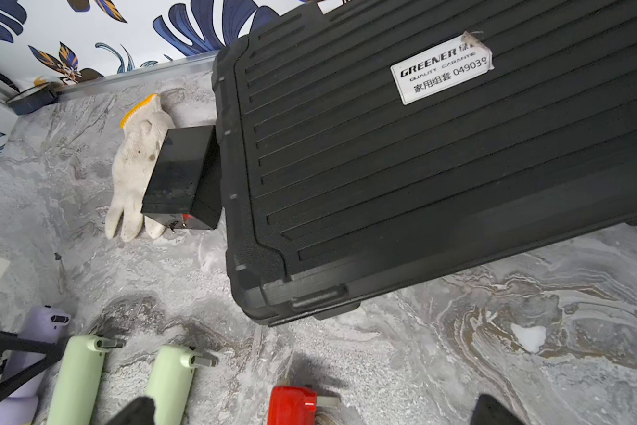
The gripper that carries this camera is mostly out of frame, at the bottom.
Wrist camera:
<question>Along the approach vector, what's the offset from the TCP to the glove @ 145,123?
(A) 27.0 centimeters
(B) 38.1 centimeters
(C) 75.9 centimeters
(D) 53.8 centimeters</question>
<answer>(B) 38.1 centimeters</answer>
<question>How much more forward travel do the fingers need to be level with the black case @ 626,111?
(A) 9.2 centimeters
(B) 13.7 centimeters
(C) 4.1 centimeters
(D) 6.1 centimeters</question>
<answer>(B) 13.7 centimeters</answer>
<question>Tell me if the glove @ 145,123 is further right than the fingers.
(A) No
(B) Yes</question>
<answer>(A) No</answer>
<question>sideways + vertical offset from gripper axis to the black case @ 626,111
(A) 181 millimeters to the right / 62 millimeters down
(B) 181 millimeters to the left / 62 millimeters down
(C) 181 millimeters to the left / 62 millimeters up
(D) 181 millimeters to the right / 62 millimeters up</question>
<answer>(D) 181 millimeters to the right / 62 millimeters up</answer>
